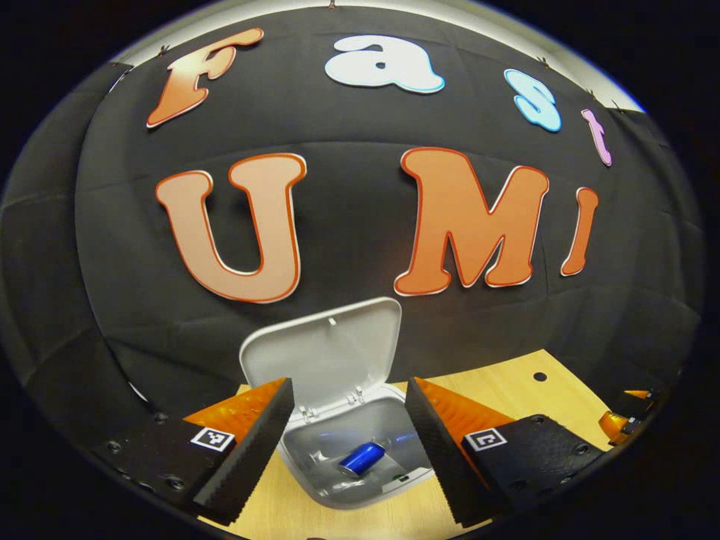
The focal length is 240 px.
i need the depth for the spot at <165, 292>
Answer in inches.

~16.3 inches.

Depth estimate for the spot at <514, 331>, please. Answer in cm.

~60.5 centimeters.

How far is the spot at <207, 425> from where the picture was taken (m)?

~0.067 meters.

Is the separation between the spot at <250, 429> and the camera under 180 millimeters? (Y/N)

Y.

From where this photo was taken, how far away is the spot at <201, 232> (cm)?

~38.5 centimeters.

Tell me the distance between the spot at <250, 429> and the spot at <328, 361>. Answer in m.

~0.206 meters.

